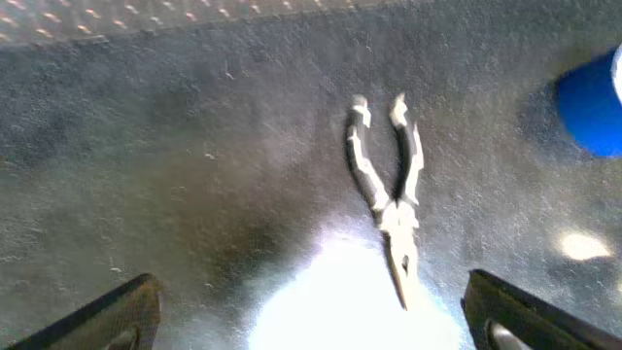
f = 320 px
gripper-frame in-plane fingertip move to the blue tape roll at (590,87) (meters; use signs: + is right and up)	[0.228, 0.024]
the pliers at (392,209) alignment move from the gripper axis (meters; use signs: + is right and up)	[0.060, -0.060]
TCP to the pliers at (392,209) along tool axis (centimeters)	14.4
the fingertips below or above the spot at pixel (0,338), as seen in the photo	above
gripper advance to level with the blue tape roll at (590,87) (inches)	8.5
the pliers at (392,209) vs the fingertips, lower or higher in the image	higher
